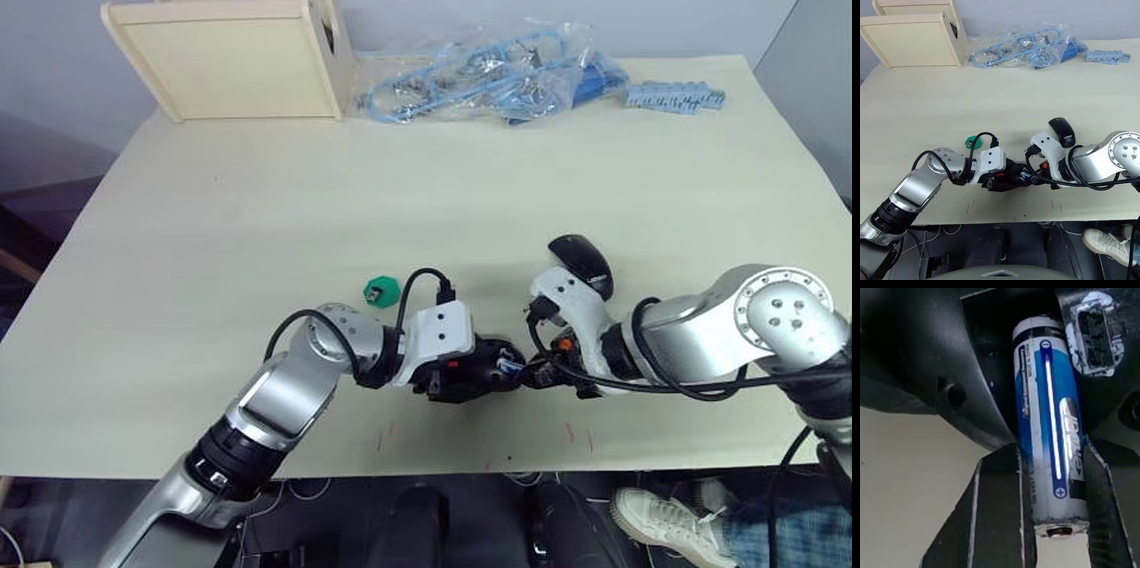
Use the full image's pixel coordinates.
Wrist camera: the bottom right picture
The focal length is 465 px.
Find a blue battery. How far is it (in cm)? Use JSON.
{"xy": [1051, 430], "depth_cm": 9.4}
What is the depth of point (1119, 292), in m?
0.097
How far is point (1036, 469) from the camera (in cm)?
9.2
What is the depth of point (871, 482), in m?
0.151
